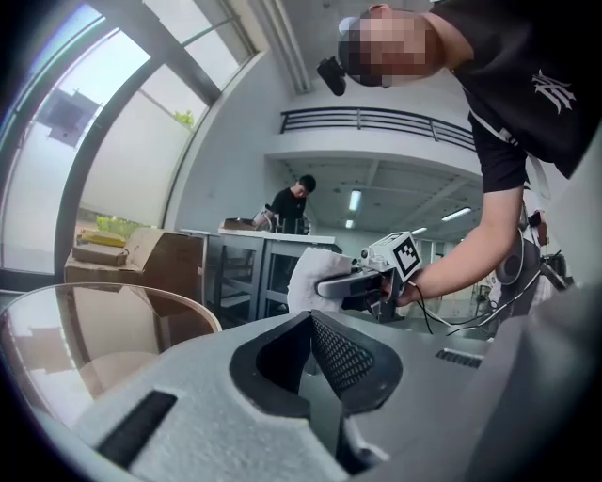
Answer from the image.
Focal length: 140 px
what depth is the spot at pixel (x=202, y=181) at
Answer in a sentence.
Answer:
In this image, the depth of the spot at pixel (x=202, y=181) is roughly 1.31 m.
Compute the depth of the spot at pixel (x=184, y=217) in camera coordinates. Answer in a sentence.
Answer:
Looking through the camera, the spot at pixel (x=184, y=217) is about 1.18 m away.
Give me the depth of the spot at pixel (x=242, y=302). Answer in a sentence.
Answer:
The spot at pixel (x=242, y=302) is at a depth of 1.16 m.
Determine whether the spot at pixel (x=290, y=120) is positioned farther from the camera than the spot at pixel (x=342, y=291).
Answer:
Yes
Judging from the image, how far is the spot at pixel (x=202, y=181) from the spot at pixel (x=247, y=178)? Answer in a sentence.
Answer:
As the crow flies, the spot at pixel (x=202, y=181) to the spot at pixel (x=247, y=178) is 0.83 m.
Which one's further back, the spot at pixel (x=247, y=178) or the spot at pixel (x=273, y=166)? Answer in a sentence.
Answer:
Between the spot at pixel (x=247, y=178) and the spot at pixel (x=273, y=166), the more distant from the lens is the spot at pixel (x=273, y=166).
